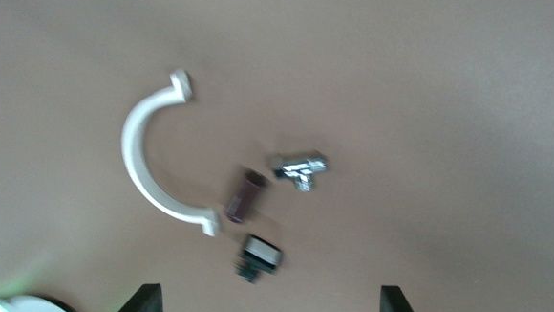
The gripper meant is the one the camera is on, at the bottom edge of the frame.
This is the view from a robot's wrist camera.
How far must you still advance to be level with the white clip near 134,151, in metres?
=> The white clip near 134,151: 0.28 metres.
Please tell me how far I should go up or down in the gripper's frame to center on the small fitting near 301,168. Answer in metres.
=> Go 0.04 metres up.
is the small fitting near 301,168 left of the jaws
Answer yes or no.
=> No.
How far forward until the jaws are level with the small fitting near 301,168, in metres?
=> Roughly 0.26 metres ahead of the tips.
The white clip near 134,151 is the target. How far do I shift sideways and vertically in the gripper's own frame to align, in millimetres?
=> Move the gripper 181 millimetres to the left and 55 millimetres up.
